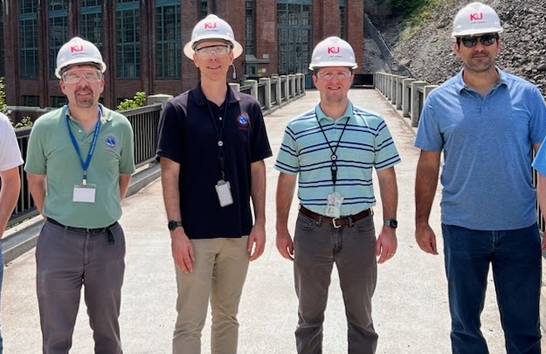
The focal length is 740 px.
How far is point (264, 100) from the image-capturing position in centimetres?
2683

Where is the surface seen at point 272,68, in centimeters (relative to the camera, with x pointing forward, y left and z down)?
(4137, 8, -604)

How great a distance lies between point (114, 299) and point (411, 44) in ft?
168

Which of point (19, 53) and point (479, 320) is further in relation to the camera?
point (19, 53)

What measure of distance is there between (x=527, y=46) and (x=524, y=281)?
38227 millimetres

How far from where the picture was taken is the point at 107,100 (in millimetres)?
48490

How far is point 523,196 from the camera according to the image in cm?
437

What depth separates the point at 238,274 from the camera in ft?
14.6

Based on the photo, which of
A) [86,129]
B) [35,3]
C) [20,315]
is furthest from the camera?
[35,3]

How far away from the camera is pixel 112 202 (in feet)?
13.9

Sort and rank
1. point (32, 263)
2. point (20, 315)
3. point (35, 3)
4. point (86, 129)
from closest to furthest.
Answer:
1. point (86, 129)
2. point (20, 315)
3. point (32, 263)
4. point (35, 3)

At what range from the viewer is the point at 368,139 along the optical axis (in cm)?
452

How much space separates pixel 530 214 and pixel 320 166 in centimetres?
122

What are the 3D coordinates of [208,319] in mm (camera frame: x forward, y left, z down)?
(6350, 555, 1205)

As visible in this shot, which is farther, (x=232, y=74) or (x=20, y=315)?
(x=232, y=74)

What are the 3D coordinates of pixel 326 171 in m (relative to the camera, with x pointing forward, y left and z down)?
(4.48, -0.31, -0.03)

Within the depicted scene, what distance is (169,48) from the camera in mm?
42220

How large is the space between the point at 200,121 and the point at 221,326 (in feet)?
4.07

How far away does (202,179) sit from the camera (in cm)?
427

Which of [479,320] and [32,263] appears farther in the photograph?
[32,263]

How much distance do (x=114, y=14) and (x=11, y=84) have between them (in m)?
12.8

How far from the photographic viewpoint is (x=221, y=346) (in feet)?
14.8

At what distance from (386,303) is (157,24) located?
37492 mm
